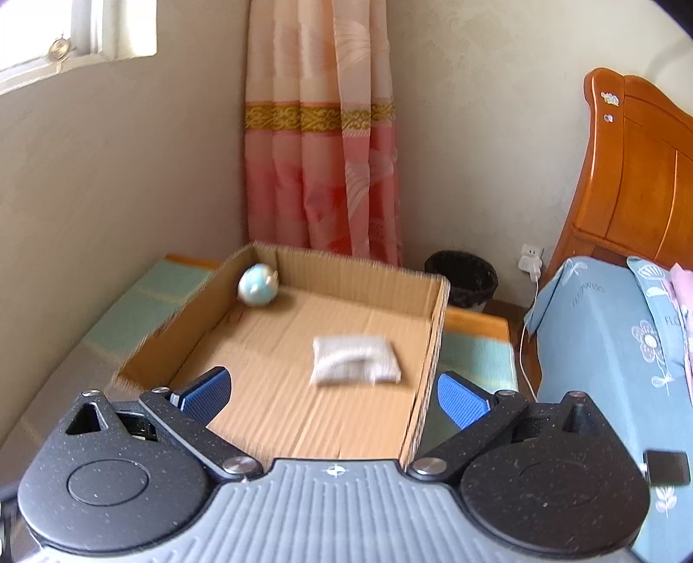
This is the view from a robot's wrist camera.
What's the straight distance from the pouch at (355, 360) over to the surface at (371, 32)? My estimate is 71.6 centimetres.
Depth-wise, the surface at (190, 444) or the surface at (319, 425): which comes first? It looks like the surface at (190, 444) is nearer.
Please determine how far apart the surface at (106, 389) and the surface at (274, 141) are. Best guess: 59.6 centimetres.
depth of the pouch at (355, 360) The camera is 30.9 centimetres from the pouch at (355, 360).
